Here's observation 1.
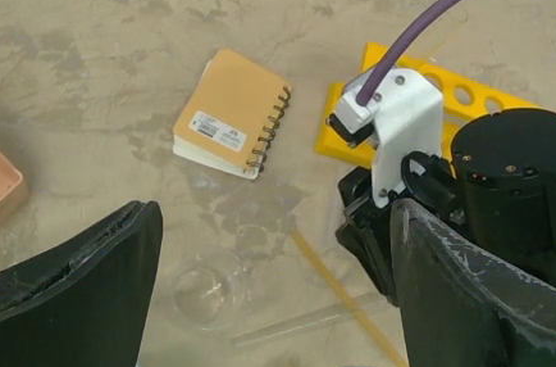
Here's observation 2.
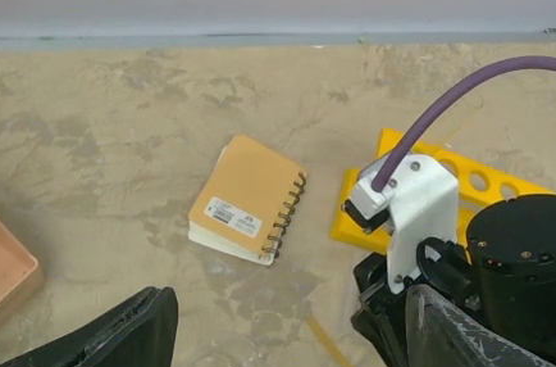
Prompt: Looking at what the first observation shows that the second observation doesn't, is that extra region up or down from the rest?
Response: Down.

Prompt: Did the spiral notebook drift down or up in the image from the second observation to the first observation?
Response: Up.

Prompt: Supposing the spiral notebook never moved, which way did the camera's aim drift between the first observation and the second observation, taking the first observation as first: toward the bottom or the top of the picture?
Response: The top.

